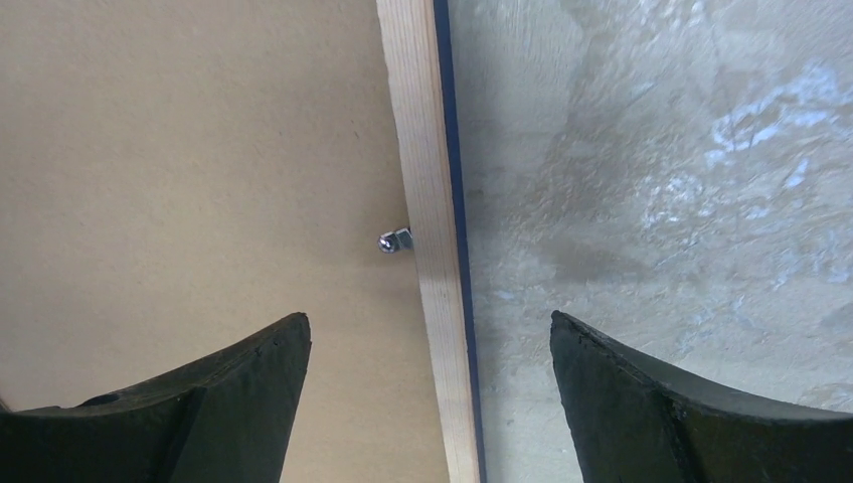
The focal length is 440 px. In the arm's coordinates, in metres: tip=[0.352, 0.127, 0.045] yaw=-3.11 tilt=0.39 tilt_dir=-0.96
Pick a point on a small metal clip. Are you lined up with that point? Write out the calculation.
Small metal clip: pixel (395, 242)
Going straight down, the gripper lands at: (434, 311)
Gap right in the picture ≈ -0.018 m
Gap up in the picture ≈ 0.017 m
Picture right, in the arm's axes = (cos(yaw), sin(yaw)) = (cos(-3.11), sin(-3.11)) = (-1.000, -0.032)
Picture up, in the arm's axes = (-sin(yaw), cos(yaw)) = (0.032, -1.000)
Move = gap right × picture right + gap up × picture up = -0.018 × (-1.000, -0.032) + 0.017 × (0.032, -1.000) = (0.019, -0.016) m
Goal = tip + move = (0.352, 0.127) + (0.019, -0.016) = (0.371, 0.111) m
Length of the move = √(0.019² + (-0.016)²) = 0.025 m
Lined up (within 0.02 m)? 0.025 ≥ 0.02, so no
